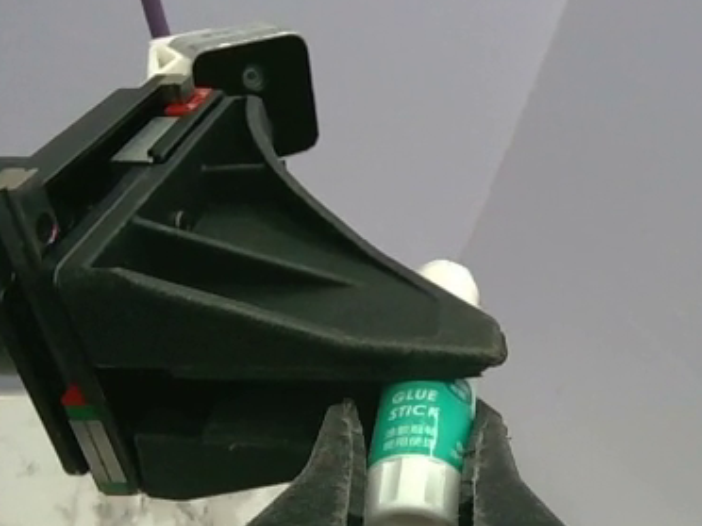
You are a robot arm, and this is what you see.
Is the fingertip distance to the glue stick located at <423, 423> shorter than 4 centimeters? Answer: Yes.
